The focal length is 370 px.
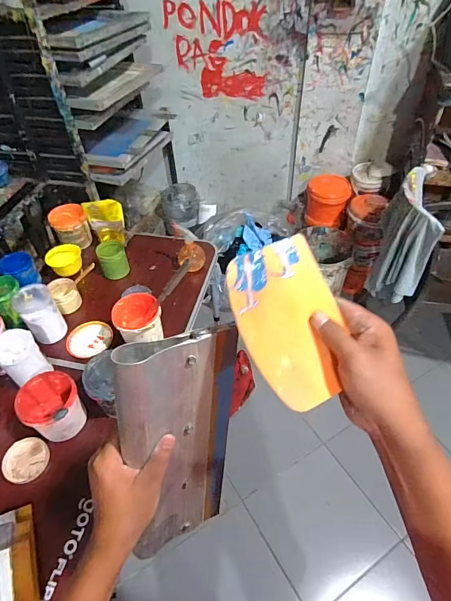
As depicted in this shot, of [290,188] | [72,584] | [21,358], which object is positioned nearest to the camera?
[72,584]

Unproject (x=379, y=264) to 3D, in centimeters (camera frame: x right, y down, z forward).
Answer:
(64.2, -15.1, 154.9)

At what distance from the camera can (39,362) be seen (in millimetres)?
942

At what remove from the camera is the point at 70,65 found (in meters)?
1.23

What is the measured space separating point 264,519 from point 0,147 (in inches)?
69.50

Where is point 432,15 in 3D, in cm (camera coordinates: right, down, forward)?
(82.8, -113.6, 148.6)

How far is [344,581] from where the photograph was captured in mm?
1204

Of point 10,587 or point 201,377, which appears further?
point 10,587

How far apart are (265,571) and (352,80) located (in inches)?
79.84

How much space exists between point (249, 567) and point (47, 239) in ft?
5.70

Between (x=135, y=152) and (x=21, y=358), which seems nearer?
(x=21, y=358)

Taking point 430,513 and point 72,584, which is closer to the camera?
point 430,513

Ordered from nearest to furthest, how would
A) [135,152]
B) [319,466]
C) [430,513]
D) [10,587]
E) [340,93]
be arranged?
[430,513], [10,587], [319,466], [135,152], [340,93]

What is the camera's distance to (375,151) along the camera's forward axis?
1.92 metres

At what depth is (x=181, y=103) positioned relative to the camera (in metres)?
2.02

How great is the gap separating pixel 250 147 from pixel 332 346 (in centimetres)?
203.7

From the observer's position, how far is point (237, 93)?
1934mm

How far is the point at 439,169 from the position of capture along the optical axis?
5.494 feet

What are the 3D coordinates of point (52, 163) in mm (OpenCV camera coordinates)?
(-718, -567, 1540)

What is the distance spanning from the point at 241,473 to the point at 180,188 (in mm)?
1717

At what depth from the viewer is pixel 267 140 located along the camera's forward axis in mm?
2079

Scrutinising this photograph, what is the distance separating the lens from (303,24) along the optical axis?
1608 millimetres

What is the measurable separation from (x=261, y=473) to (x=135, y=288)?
0.85 metres
